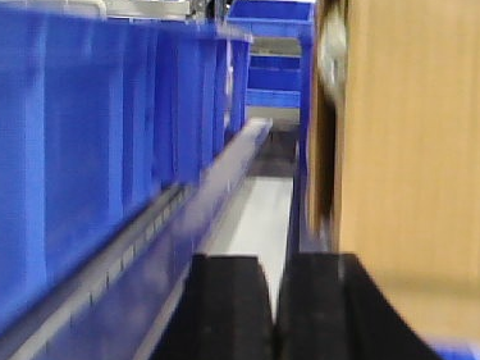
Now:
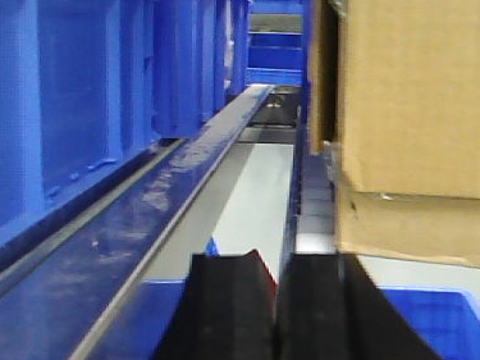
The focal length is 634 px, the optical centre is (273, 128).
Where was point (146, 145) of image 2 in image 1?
[146, 193]
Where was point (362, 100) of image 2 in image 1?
[358, 194]
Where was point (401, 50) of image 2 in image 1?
[395, 147]
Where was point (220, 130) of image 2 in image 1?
[218, 179]
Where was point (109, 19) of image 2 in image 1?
[113, 84]
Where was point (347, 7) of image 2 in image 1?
[344, 104]
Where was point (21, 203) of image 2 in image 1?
[22, 274]
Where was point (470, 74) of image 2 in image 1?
[461, 173]
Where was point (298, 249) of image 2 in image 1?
hidden
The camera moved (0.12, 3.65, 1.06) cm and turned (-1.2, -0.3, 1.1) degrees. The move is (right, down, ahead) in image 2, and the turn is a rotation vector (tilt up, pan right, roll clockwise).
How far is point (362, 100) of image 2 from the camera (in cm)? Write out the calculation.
Match in image 1: (358, 194)
Lens distortion: small
Corrected for the turn = (358, 194) rotated by (1.2, 0.3, -1.1) degrees = (362, 179)
Shift in y = 179 - 100 = 79 px
Pixels from centre = 179 - 128 = 51 px
Depth = (focal length * move down - pixels from centre * move ahead) / shift = (634 * 3.65 - 51 * 1.06) / 79 = (2314.1 - 54.06) / 79 = 2260.04 / 79 = 28.6 cm
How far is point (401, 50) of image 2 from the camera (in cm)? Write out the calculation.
Match in image 1: (395, 147)
Lens distortion: small
Corrected for the turn = (395, 147) rotated by (1.2, 0.3, -1.1) degrees = (399, 131)
Shift in y = 131 - 50 = 81 px
Pixels from centre = 131 - 128 = 3 px
Depth = (focal length * move down - pixels from centre * move ahead) / shift = (634 * 3.65 - 3 * 1.06) / 81 = (2314.1 - 3.18) / 81 = 2310.92 / 81 = 28.5 cm
